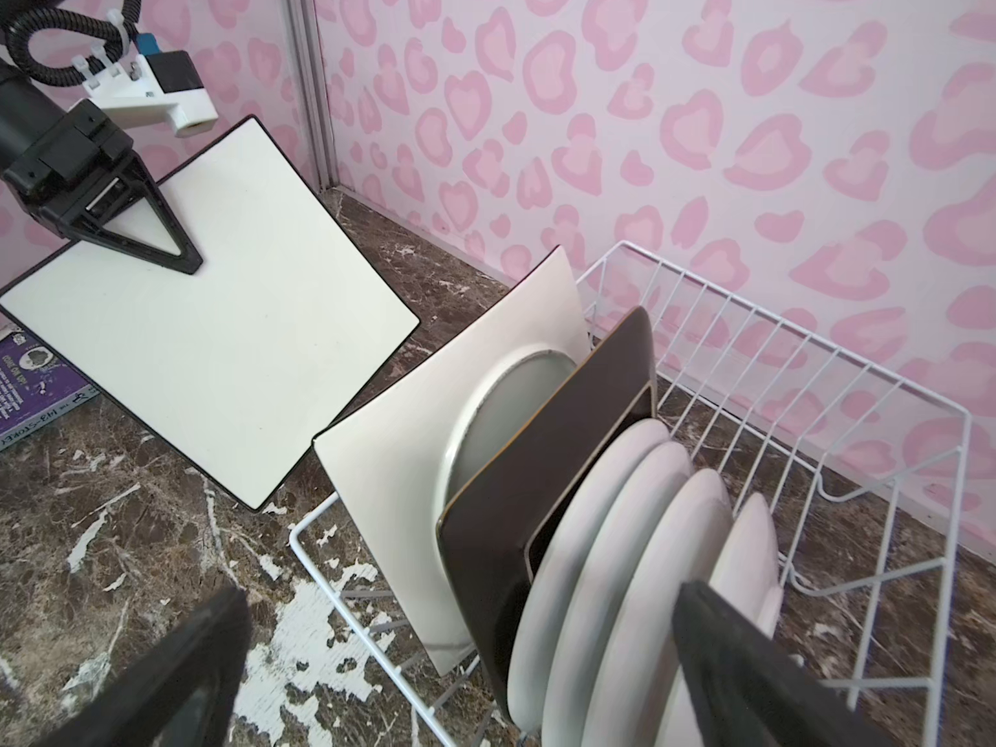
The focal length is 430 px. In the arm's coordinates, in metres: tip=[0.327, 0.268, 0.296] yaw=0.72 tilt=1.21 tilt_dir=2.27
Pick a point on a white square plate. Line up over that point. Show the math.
White square plate: pixel (413, 482)
Spot straight below the gripper: (441, 709)
Error right in the image ≈ -0.017 m
Error up in the image ≈ 0.083 m
Image right, in the arm's axes = (cos(yaw), sin(yaw)) = (cos(0.72), sin(0.72)) = (0.752, 0.659)
Image up, in the arm's axes = (-sin(yaw), cos(yaw)) = (-0.659, 0.752)
Move = error right × image right + error up × image up = -0.017 × (0.752, 0.659) + 0.083 × (-0.659, 0.752) = (-0.067, 0.051) m
Goal = tip + move = (0.327, 0.268) + (-0.067, 0.051) = (0.260, 0.319) m
Distance to move = √((-0.067)² + 0.051²) = 0.084 m
Lined up to begin with (within 0.02 m)? 0.084 ≥ 0.02, so no
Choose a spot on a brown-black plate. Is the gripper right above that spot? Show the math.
Brown-black plate: pixel (548, 495)
Spot straight below the gripper: (441, 709)
Error right in the image ≈ 0.050 m
Error up in the image ≈ 0.072 m
Image right, in the arm's axes = (cos(yaw), sin(yaw)) = (cos(0.72), sin(0.72)) = (0.752, 0.659)
Image up, in the arm's axes = (-sin(yaw), cos(yaw)) = (-0.659, 0.752)
Move = error right × image right + error up × image up = 0.050 × (0.752, 0.659) + 0.072 × (-0.659, 0.752) = (-0.010, 0.087) m
Goal = tip + move = (0.327, 0.268) + (-0.010, 0.087) = (0.317, 0.355) m
Distance to move = √((-0.010)² + 0.087²) = 0.088 m
Lined up (within 0.02 m)? 0.088 ≥ 0.02, so no
